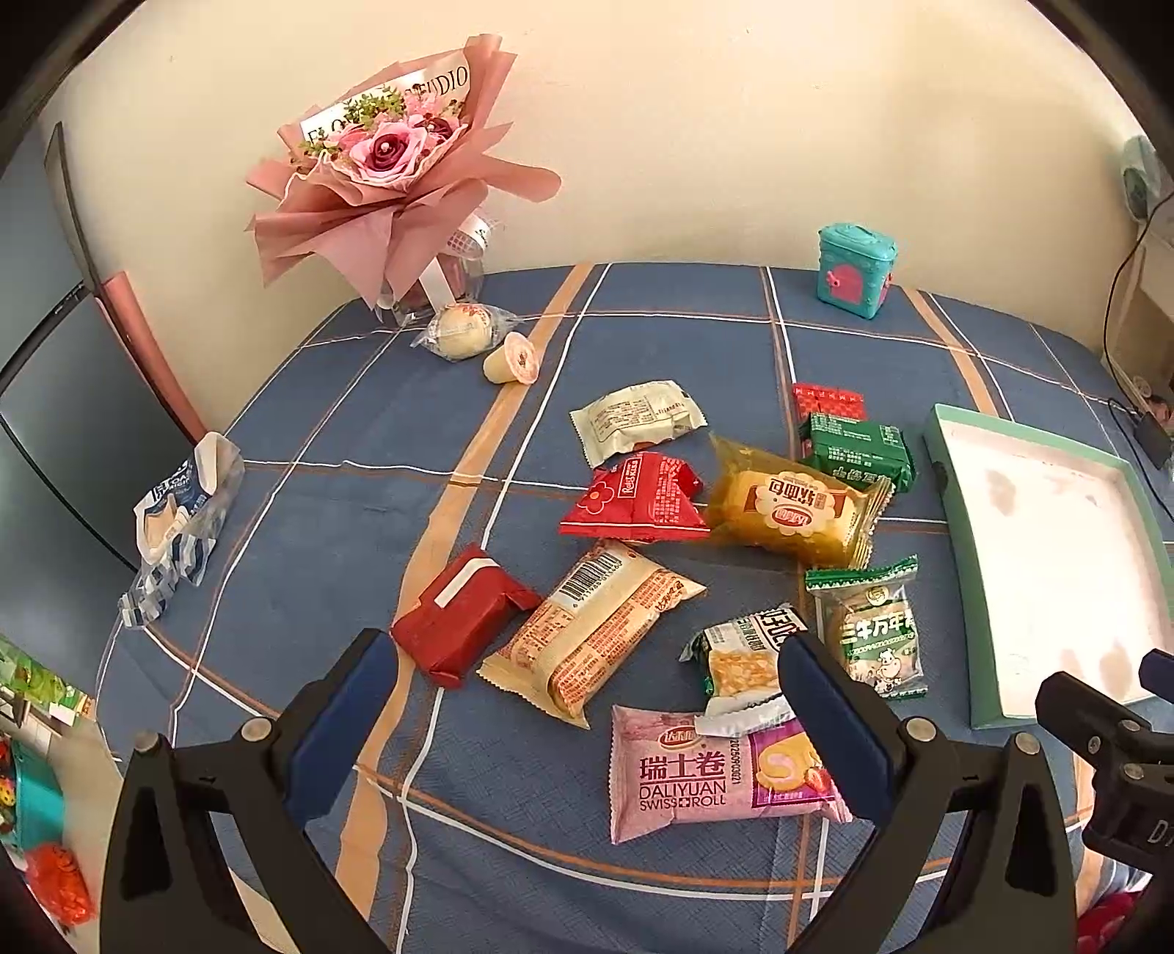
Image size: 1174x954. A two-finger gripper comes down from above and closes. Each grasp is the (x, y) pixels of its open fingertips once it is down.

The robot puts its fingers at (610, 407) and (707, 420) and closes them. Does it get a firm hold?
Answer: No

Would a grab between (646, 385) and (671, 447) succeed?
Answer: Yes

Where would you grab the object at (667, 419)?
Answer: [[639, 382], [660, 458]]

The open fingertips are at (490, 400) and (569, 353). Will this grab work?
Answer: No

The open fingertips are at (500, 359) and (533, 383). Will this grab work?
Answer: Yes

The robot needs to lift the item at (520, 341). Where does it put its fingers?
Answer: [[474, 387], [549, 343]]

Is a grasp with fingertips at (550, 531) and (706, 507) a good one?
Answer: Yes

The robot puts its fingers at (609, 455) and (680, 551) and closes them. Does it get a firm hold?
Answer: No

